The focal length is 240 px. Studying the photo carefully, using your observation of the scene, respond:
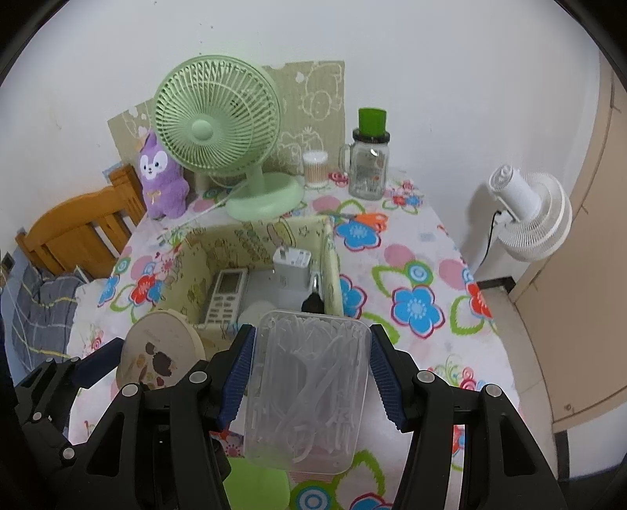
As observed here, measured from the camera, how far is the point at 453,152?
53.6cm

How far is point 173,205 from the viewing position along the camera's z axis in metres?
0.484

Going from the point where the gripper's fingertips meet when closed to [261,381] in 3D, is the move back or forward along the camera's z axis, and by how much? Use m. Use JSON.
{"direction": "back", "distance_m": 0.019}

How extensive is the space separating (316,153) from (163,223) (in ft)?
1.302

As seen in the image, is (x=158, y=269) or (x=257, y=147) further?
(x=158, y=269)

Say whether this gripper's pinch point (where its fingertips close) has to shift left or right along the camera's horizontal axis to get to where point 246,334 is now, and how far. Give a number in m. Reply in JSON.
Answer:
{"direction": "left", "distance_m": 0.031}

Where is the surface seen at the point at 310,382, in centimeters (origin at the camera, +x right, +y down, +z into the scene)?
(-0.1, 5.4, 10.7)

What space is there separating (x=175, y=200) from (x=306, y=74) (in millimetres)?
405

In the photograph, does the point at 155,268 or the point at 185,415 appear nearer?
the point at 185,415

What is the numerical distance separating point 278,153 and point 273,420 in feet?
1.850

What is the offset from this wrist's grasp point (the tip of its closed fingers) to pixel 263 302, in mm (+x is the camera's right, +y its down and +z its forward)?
(-65, 9, 189)

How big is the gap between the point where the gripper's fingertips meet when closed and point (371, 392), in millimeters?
173

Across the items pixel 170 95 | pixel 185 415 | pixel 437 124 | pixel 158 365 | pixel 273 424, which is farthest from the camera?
pixel 437 124

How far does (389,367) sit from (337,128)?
1.806 feet

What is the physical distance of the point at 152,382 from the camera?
0.121 m

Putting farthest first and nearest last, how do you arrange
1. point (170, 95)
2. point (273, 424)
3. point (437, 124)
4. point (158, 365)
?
point (437, 124), point (170, 95), point (158, 365), point (273, 424)

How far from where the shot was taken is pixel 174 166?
1.460 feet

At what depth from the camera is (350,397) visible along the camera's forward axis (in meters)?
0.104

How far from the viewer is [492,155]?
20.74 inches

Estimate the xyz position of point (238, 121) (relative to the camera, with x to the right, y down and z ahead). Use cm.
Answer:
(-9.9, -20.1, 27.4)

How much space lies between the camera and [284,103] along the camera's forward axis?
0.439 metres

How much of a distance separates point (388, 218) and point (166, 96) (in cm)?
44.1

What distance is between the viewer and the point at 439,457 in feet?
0.134

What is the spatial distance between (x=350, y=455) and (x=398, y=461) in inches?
6.74

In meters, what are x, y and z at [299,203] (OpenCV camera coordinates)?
(-0.025, -0.137, 0.491)

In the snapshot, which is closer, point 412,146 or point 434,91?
point 434,91

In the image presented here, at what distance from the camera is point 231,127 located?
0.918ft
